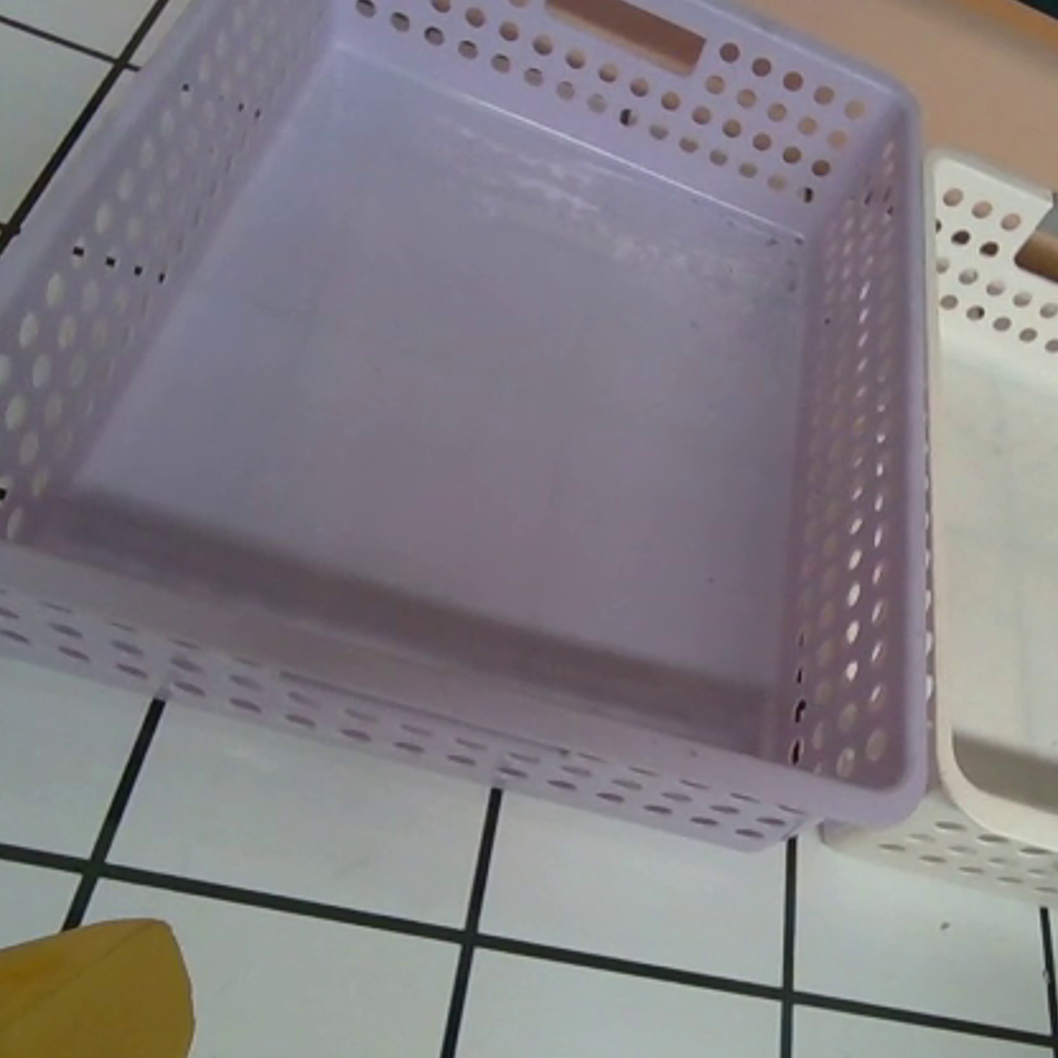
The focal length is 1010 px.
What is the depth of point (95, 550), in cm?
29.5
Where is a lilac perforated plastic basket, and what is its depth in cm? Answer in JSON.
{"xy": [433, 395], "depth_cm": 36.4}
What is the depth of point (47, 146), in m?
0.359
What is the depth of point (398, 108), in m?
0.427
